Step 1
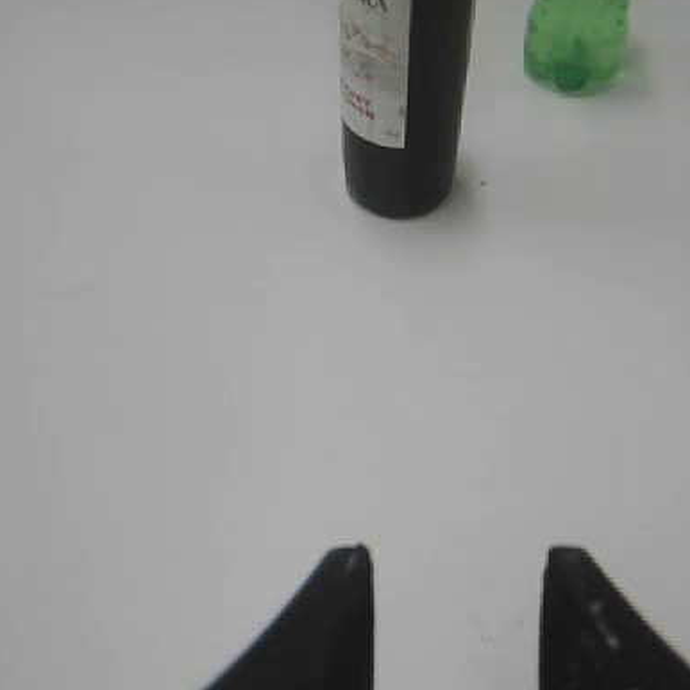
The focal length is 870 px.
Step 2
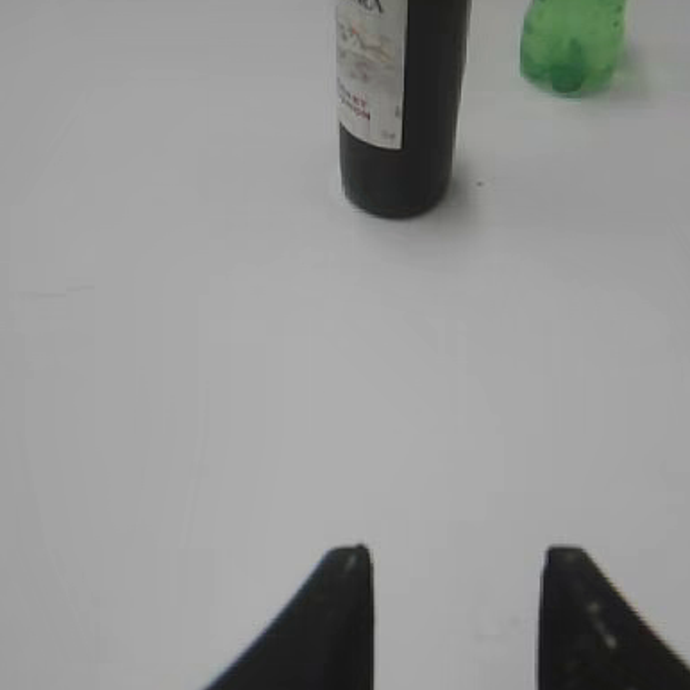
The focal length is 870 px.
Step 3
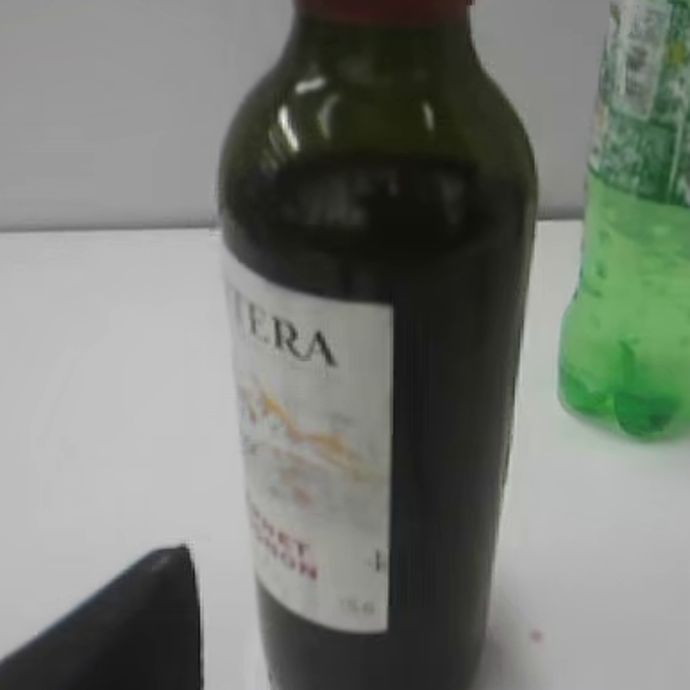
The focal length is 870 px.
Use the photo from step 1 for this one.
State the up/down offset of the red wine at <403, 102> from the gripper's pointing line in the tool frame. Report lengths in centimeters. 5 cm up
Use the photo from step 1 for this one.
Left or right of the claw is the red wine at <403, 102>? left
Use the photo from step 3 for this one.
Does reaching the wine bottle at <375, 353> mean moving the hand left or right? left
